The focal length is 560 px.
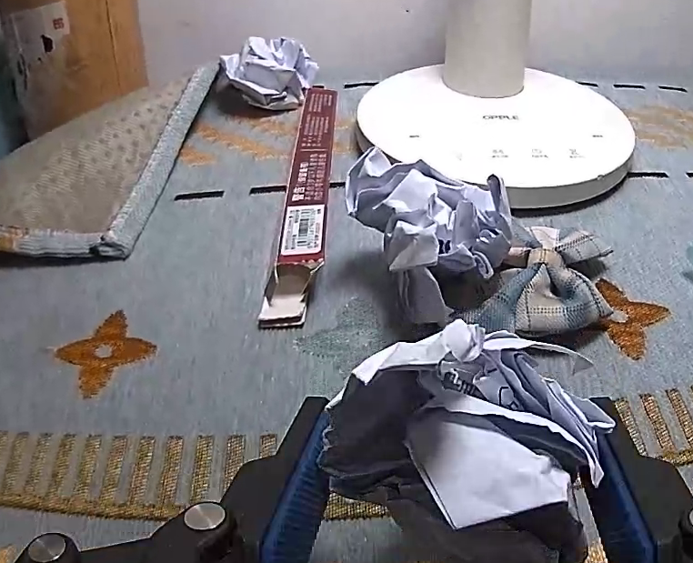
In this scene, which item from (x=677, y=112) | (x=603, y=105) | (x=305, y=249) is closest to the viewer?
(x=305, y=249)

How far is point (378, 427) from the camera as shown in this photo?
9.7cm

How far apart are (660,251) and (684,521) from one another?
0.19 metres

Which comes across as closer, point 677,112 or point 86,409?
point 86,409

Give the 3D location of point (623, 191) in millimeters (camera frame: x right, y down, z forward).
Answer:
(141, -47, 259)

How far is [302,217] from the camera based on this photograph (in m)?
0.23

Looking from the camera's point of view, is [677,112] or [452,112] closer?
[452,112]

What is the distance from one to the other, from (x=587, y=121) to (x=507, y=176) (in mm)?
86

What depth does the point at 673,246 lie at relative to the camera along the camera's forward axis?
8.83 inches

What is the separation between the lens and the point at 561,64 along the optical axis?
371 mm

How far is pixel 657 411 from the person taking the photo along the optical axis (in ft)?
0.53

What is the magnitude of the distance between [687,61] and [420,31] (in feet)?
0.72

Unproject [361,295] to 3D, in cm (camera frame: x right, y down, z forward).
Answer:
(0.6, 0.5, 21.6)

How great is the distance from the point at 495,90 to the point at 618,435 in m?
0.26

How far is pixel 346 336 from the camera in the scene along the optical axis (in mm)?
201

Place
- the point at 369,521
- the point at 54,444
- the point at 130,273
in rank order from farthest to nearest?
the point at 130,273 > the point at 54,444 > the point at 369,521

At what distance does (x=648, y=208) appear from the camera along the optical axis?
9.74 inches

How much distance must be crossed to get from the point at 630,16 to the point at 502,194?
0.28 m

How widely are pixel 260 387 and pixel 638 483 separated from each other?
0.433 ft

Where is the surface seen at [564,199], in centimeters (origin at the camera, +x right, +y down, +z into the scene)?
(10.0, -3.8, 24.2)

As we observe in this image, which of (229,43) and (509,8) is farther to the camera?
(229,43)

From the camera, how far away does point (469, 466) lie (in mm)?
87

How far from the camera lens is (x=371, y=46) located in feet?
1.20
